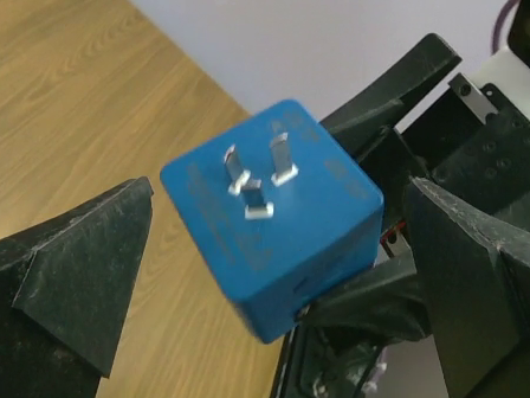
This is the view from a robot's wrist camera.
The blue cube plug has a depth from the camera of 0.15 m.
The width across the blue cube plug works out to 0.06 m.
